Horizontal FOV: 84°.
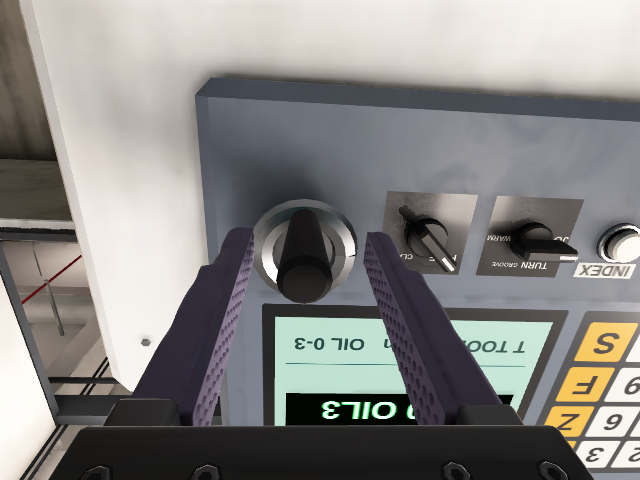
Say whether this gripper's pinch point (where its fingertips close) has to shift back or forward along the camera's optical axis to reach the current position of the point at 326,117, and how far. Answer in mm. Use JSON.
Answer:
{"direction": "forward", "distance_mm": 39}

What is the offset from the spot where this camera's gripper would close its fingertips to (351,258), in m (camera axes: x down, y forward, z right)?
(0.008, 0.037, 0.023)

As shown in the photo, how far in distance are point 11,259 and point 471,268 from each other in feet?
32.561

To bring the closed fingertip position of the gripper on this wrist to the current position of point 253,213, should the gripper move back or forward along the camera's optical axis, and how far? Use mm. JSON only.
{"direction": "forward", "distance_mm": 61}

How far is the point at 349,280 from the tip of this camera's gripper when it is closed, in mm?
93

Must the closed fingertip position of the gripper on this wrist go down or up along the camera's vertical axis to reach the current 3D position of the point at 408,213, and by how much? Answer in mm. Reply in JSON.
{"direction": "up", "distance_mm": 20}

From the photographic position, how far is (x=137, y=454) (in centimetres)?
5.3

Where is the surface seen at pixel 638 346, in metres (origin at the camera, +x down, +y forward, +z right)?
(0.088, 0.291, 0.262)

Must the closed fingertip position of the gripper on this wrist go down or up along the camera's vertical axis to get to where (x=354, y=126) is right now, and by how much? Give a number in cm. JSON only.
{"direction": "up", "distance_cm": 7.0}

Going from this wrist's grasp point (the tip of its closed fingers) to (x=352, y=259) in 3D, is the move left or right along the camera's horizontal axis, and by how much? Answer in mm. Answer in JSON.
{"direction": "right", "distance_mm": 24}

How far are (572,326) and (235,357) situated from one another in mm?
267

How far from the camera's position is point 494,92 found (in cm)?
22.6

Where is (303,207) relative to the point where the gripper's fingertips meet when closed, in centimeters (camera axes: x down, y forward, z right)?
(-2.0, 2.3, -0.4)

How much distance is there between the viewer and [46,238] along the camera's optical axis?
890mm

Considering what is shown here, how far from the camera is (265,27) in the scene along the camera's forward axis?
206mm

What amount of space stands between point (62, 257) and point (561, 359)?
949.2cm

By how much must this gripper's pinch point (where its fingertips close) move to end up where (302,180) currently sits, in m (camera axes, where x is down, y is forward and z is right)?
(-0.040, 0.054, -0.006)

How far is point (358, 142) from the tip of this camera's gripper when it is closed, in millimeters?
82

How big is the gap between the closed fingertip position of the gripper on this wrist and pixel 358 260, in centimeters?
8.6

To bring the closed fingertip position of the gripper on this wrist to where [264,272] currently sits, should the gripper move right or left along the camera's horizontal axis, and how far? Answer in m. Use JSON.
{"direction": "left", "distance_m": 0.027}
